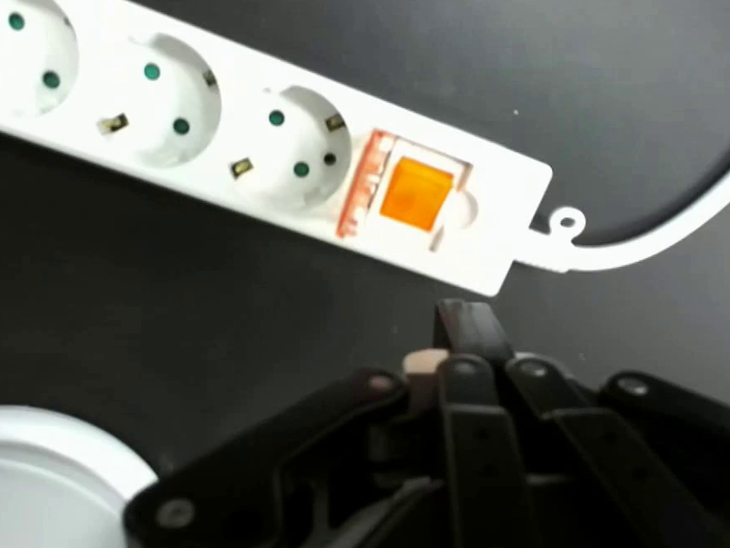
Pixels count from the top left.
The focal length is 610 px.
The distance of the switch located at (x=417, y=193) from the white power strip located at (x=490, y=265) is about 1.5 inches.
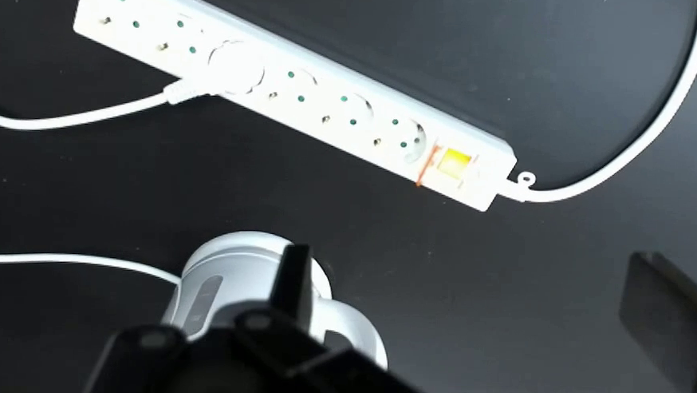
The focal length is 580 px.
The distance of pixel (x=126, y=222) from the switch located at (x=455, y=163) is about 11.3 inches.
